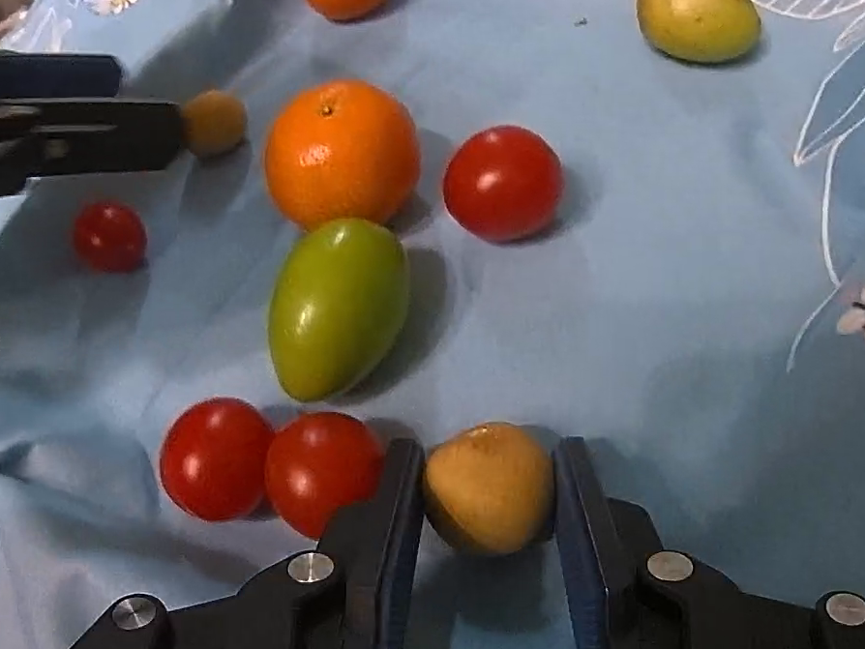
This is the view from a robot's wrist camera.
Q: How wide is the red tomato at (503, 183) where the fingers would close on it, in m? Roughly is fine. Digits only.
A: 0.03
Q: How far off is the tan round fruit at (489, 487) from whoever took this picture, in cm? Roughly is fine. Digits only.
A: 11
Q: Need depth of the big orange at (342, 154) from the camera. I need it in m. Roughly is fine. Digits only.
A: 0.15
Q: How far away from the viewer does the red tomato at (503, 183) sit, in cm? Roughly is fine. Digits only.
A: 15
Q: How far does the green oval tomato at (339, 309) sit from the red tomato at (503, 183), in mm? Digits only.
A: 53
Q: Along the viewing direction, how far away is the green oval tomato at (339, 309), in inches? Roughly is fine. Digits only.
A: 5
